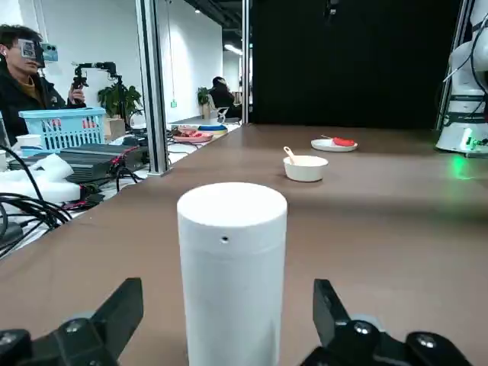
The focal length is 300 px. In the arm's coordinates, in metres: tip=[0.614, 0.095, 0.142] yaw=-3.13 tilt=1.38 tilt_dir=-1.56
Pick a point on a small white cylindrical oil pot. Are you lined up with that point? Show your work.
Small white cylindrical oil pot: at (232, 275)
Going straight down, the gripper lands at: (229, 283)
Offset right in the picture ≈ 0.003 m
Offset up in the picture ≈ -0.012 m (as if seen from straight overhead; perspective puts the point's pixel above the landing spot)
Picture right, in the arm's axes = (cos(yaw), sin(yaw)) = (cos(-3.13), sin(-3.13)) = (-1.000, -0.012)
Picture up, in the arm's axes = (-sin(yaw), cos(yaw)) = (0.012, -1.000)
Move = offset right × picture right + offset up × picture up = 0.003 × (-1.000, -0.012) + (-0.012) × (0.012, -1.000) = (-0.003, 0.012) m
New position = tip + move = (0.614, 0.095) + (-0.003, 0.012) = (0.611, 0.107) m
Distance to move = √((-0.003)² + 0.012²) = 0.012 m
Lined up (within 0.02 m)? 0.012 < 0.02, so yes
